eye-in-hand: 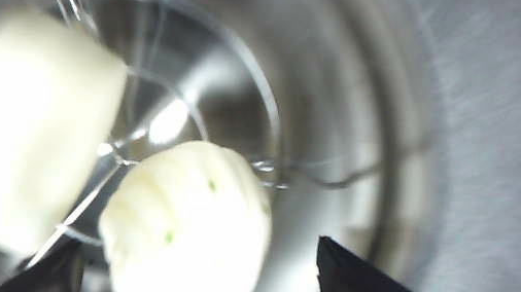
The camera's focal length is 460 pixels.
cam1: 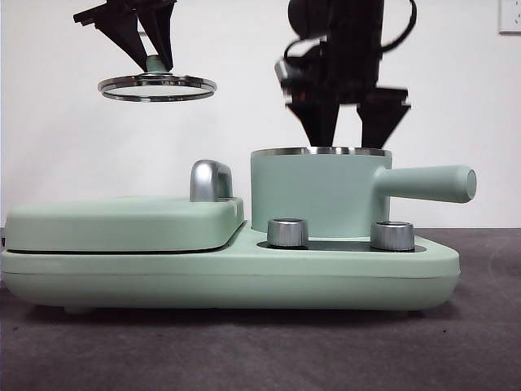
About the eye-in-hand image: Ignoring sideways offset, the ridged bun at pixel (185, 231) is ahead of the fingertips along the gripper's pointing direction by 0.3 inches.
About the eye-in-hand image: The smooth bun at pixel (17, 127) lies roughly 2.2 inches from the fingertips.
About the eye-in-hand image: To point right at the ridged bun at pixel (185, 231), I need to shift 0.2 inches to the left and 0.1 inches up.
